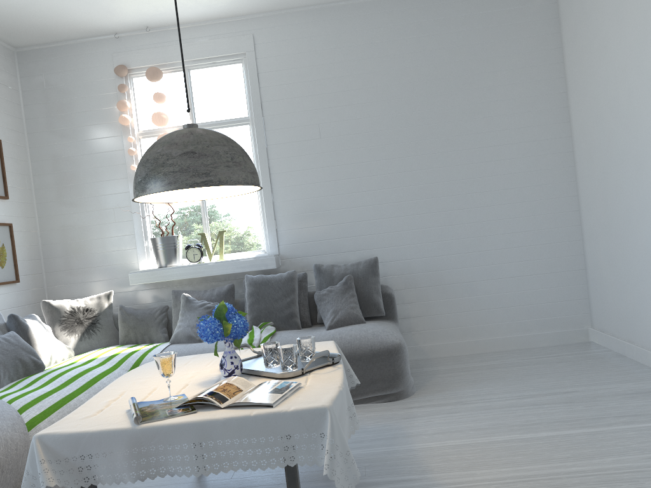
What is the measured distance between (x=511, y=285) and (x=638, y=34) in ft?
8.23

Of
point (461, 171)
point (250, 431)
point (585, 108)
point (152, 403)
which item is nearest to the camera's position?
point (250, 431)

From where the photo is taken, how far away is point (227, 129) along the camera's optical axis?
5878 mm

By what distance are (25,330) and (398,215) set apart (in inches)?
138

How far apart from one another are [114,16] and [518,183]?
14.0 feet

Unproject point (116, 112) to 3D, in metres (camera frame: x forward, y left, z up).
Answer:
(5.87, 2.17, 1.48)

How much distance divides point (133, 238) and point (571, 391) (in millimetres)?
4362

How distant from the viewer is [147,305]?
591 cm

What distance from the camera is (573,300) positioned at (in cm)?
566

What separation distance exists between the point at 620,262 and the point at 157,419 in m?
4.25

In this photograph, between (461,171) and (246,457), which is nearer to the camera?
(246,457)

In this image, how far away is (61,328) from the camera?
5.18 meters

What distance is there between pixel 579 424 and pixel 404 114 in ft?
11.2

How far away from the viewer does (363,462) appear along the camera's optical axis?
3273mm

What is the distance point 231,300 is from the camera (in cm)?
541

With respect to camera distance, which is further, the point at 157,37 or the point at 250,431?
the point at 157,37

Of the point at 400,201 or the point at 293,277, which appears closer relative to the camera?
the point at 293,277

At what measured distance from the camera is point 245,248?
19.4 ft

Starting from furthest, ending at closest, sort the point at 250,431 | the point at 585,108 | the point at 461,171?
1. the point at 461,171
2. the point at 585,108
3. the point at 250,431

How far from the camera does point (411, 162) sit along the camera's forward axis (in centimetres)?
571

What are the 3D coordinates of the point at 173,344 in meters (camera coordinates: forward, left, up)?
(5.05, 1.36, -0.81)

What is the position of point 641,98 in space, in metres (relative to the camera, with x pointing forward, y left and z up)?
(4.21, -2.36, 1.17)

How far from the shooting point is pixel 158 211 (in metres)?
5.95
